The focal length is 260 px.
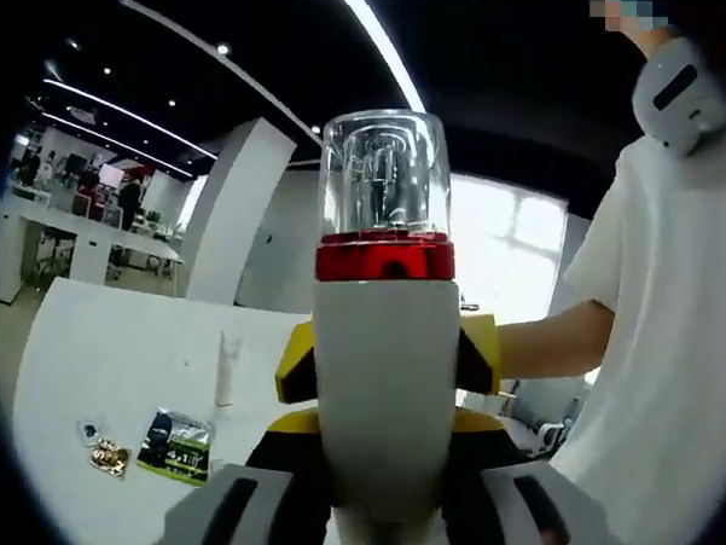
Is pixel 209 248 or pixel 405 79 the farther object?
pixel 209 248

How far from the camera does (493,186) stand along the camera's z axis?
8.301ft

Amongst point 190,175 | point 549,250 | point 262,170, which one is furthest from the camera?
point 190,175

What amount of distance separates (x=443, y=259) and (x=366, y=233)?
2.2cm

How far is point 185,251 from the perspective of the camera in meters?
2.475

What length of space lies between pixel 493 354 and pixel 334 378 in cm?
4.6

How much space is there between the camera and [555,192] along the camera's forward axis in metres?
2.245

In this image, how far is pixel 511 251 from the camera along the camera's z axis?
2316mm

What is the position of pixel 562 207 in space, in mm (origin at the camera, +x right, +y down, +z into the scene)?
(2194, -785, 2143)

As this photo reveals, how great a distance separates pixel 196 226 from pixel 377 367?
313.9 centimetres

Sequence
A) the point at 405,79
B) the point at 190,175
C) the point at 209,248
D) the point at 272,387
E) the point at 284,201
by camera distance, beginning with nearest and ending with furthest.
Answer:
the point at 272,387, the point at 405,79, the point at 209,248, the point at 284,201, the point at 190,175

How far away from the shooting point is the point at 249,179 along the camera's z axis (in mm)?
2628

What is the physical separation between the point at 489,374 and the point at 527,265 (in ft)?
8.887

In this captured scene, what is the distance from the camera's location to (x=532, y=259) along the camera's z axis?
86.90 inches

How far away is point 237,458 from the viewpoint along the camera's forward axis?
0.296 metres

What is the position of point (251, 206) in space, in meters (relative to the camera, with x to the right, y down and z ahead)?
(-1.328, -0.804, 2.775)

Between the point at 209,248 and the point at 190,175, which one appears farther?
the point at 190,175

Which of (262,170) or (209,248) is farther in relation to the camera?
(262,170)

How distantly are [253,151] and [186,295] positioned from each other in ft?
5.787

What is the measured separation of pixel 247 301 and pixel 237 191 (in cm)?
180.9

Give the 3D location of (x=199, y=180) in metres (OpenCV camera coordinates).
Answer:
(-3.905, -2.244, 4.905)

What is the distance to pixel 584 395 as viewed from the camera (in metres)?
1.265

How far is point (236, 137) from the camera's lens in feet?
8.453
